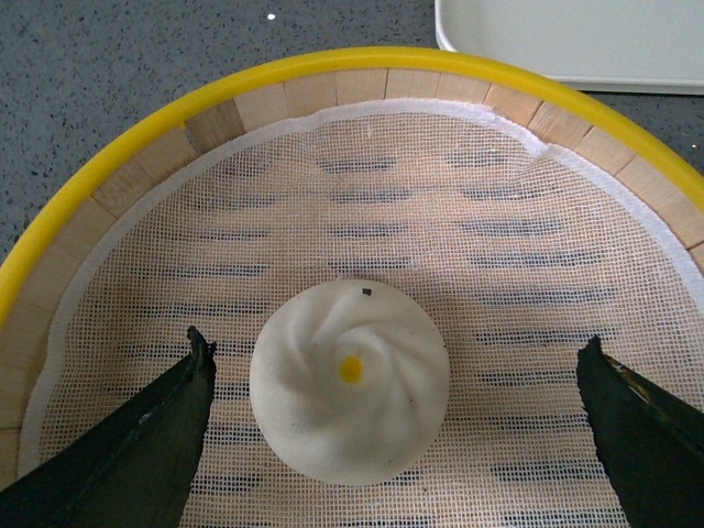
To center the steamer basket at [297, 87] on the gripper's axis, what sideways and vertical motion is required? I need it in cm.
left by 2.6 centimetres; up by 5.0 centimetres
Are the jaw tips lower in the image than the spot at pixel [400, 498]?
no
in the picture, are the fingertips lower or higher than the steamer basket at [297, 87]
lower
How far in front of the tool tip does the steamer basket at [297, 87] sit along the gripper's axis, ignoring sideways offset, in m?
0.074 metres
